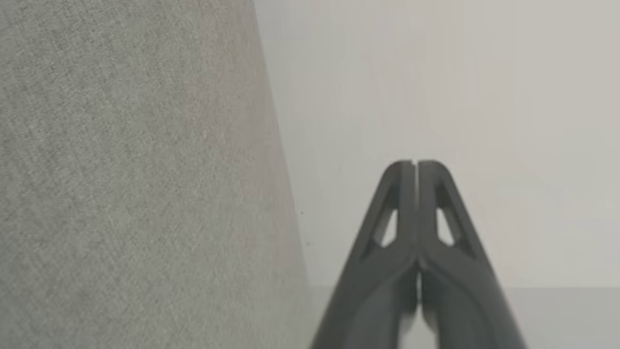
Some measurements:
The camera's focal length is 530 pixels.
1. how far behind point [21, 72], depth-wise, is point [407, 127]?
It's 44.6 centimetres deeper.
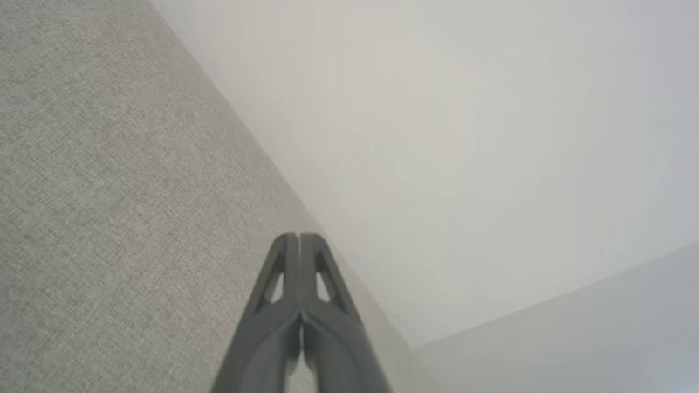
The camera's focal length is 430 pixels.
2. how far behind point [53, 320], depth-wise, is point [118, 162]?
It's 7.0 centimetres deeper.
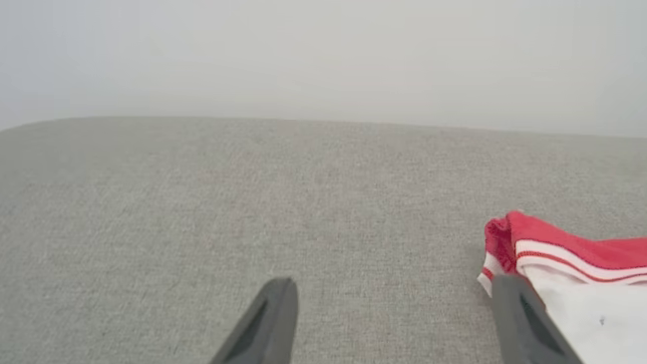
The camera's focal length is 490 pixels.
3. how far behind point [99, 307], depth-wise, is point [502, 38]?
It's 30.4 centimetres deeper.
